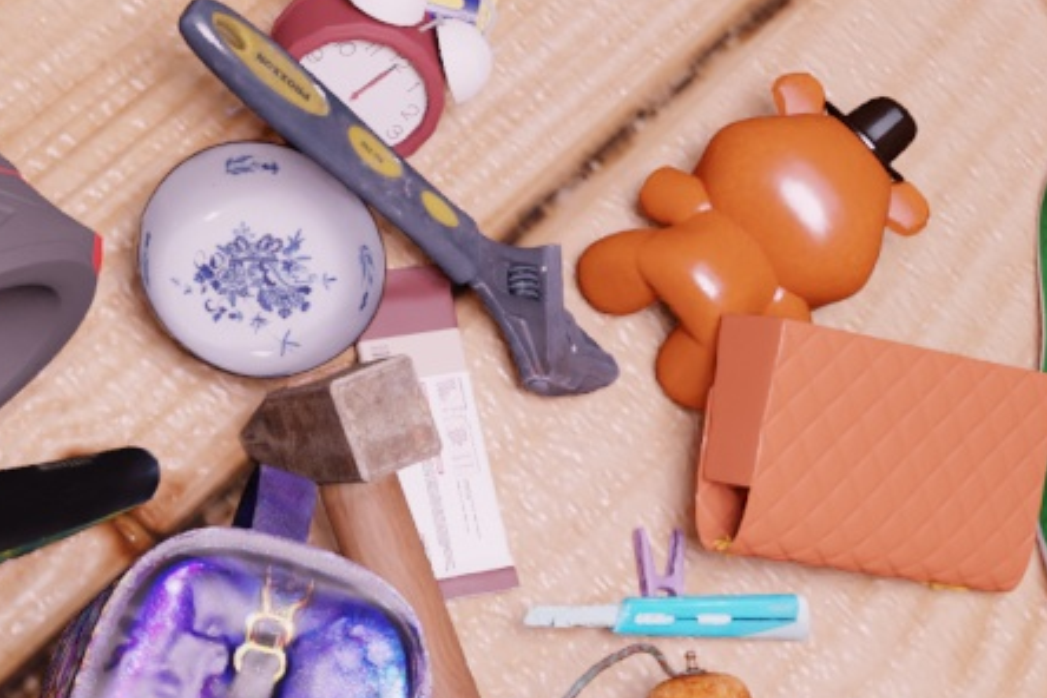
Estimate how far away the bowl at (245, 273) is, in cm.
98.8
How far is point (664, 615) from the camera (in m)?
0.976
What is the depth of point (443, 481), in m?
0.994
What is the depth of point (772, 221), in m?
0.988
